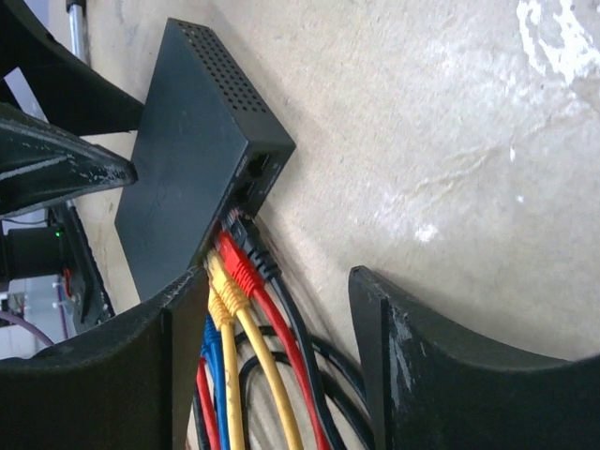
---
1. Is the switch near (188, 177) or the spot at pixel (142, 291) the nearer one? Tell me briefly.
The switch near (188, 177), it seems.
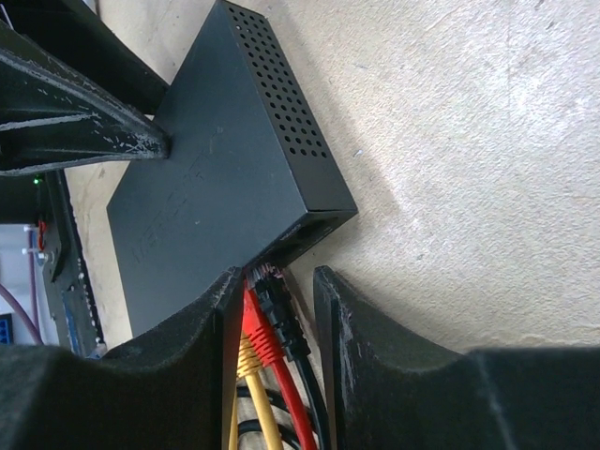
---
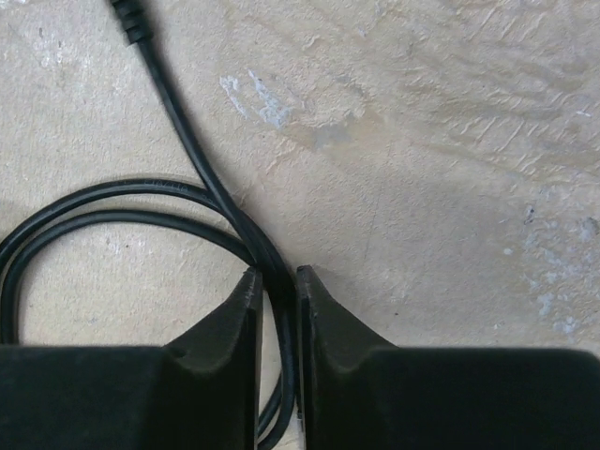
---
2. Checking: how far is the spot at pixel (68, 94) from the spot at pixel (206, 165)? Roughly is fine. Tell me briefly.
Looks like 50 millimeters.
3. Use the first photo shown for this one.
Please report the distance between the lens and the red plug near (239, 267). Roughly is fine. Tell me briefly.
Around 187 millimeters.
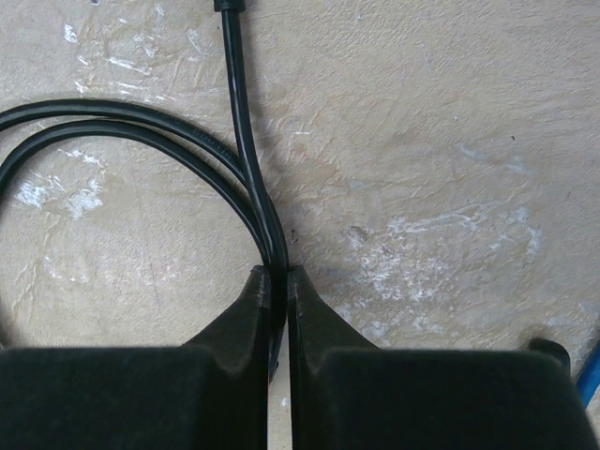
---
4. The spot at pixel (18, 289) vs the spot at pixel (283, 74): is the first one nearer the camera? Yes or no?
No
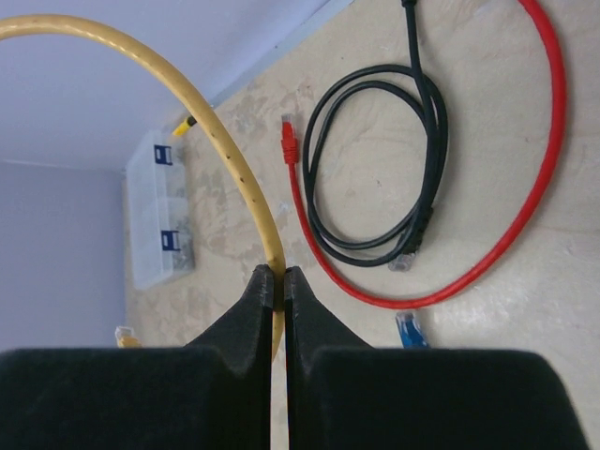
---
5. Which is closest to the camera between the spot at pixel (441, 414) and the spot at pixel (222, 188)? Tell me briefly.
The spot at pixel (441, 414).
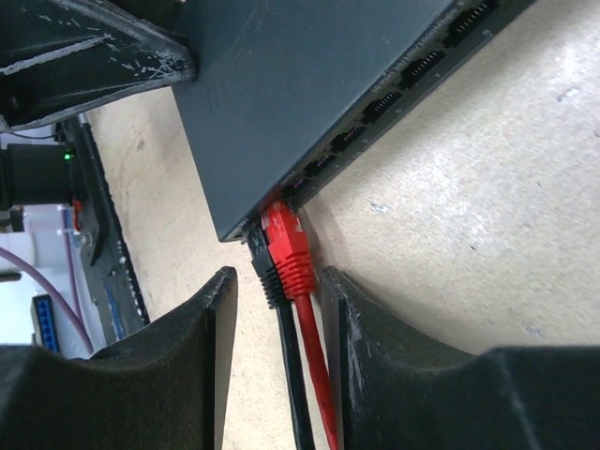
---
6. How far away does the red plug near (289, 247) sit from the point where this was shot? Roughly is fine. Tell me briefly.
About 145 millimeters.
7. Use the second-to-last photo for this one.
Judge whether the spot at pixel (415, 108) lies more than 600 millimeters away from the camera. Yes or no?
No
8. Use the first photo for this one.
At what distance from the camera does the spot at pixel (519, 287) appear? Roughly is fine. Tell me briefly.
I'd say 111 millimeters.
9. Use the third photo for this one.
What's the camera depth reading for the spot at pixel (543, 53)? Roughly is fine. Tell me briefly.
That's 129 millimeters.
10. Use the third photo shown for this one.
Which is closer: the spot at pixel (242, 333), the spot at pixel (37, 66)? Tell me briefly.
The spot at pixel (242, 333) is closer.
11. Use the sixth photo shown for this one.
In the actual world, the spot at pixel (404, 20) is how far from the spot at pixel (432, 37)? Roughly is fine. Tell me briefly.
Approximately 8 millimeters.
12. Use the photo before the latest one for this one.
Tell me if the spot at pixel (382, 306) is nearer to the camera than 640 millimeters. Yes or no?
Yes
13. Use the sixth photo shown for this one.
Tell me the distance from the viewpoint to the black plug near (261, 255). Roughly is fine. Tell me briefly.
156 millimeters, roughly.
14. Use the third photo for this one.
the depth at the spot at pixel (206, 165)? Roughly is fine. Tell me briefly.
Roughly 136 millimeters from the viewpoint.
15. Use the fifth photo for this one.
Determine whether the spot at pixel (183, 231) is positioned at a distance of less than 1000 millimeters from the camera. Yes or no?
Yes
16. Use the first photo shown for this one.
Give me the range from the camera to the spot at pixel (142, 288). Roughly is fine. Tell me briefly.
About 260 millimeters.
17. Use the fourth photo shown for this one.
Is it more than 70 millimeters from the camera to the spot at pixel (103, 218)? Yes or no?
Yes
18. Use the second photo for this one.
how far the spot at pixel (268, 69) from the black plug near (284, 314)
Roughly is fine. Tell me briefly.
Looks like 92 millimeters.
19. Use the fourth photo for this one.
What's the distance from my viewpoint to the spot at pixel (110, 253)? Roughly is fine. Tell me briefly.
I'd say 150 millimeters.
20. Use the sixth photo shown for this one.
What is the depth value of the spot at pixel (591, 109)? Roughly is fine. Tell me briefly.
Its depth is about 88 millimeters.
